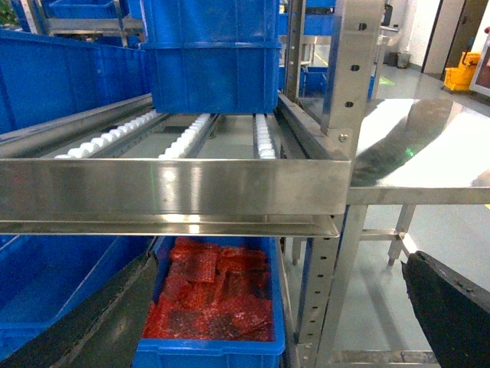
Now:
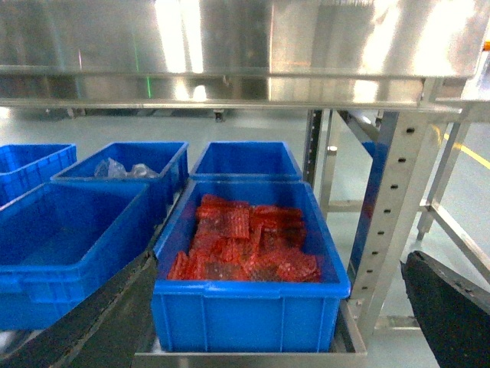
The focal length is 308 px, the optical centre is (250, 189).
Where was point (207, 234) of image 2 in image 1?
[177, 278]
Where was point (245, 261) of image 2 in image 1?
[206, 308]
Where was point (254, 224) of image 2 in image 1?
[221, 267]
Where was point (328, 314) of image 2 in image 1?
[267, 366]
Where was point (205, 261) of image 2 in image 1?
[169, 310]
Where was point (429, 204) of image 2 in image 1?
[397, 233]
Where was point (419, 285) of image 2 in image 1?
on the gripper
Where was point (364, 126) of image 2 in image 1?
hidden
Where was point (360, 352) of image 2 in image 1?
out of view
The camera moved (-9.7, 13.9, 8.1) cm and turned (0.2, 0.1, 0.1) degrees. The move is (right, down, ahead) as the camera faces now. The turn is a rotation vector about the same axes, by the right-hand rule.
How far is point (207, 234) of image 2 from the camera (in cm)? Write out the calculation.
Same point in image 1: (177, 278)
Lens distortion: small
Corrected for the turn = (177, 278) rotated by (-0.2, -0.1, -0.1) degrees = (177, 279)
Parallax in y = 279 - 234 = 45 px
Pixels from centre = 279 - 189 = 90 px
Depth = (focal length · move down - pixels from centre · move ahead) / parallax = (308 · 13.9 - 90 · 8.1) / 45 = (4281.2 - 729) / 45 = 3552.2 / 45 = 78.9 cm
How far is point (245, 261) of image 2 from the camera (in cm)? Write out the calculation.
Same point in image 1: (206, 308)
Lens distortion: small
Corrected for the turn = (206, 308) rotated by (-0.2, -0.1, -0.1) degrees = (206, 309)
Parallax in y = 309 - 261 = 48 px
Pixels from centre = 309 - 189 = 120 px
Depth = (focal length · move down - pixels from centre · move ahead) / parallax = (308 · 13.9 - 120 · 8.1) / 48 = (4281.2 - 972) / 48 = 3309.2 / 48 = 68.9 cm
